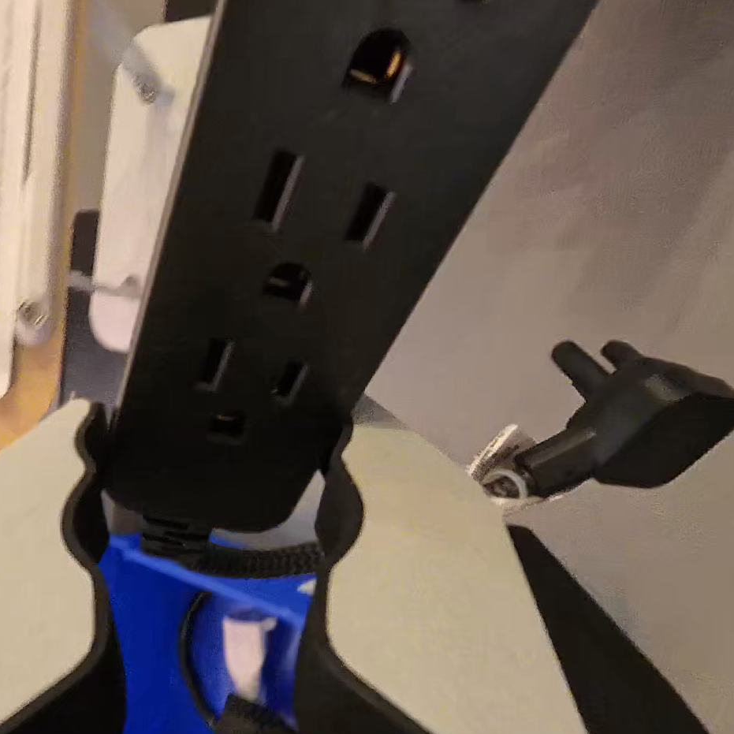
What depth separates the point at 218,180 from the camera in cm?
8.7

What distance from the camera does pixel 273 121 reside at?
0.09 metres

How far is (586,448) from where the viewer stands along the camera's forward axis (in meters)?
0.15

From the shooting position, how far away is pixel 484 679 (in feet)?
0.23

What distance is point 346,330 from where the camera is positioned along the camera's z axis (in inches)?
4.07

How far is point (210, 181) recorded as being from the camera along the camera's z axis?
8.6 centimetres

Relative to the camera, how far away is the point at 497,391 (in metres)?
0.38

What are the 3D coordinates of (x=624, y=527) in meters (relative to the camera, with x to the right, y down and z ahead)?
(0.123, 0.085, 0.353)

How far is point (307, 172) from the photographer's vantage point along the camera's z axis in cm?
8.9

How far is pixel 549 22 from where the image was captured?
8.6 centimetres
